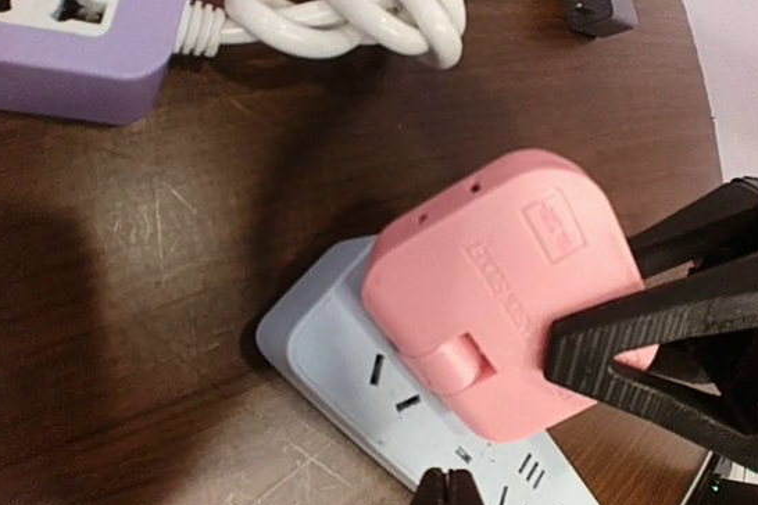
Query: depth relative to the camera, the dark grey plug @ 599,3 vs the purple power strip @ 89,72: farther or closer?
a) farther
b) closer
Result: a) farther
Query: What is the depth of the white power strip @ 317,336 relative to the dark grey plug @ 599,3, as seen from the camera: closer or farther?
a) closer
b) farther
Result: a) closer
Query: As seen in the frame, on which horizontal side of the white power strip @ 317,336 are the fingertips?
a) right
b) left
Result: a) right
Query: Moving the dark grey plug @ 599,3 horizontally to reach the purple power strip @ 89,72: right or left?
a) right
b) left
Result: b) left
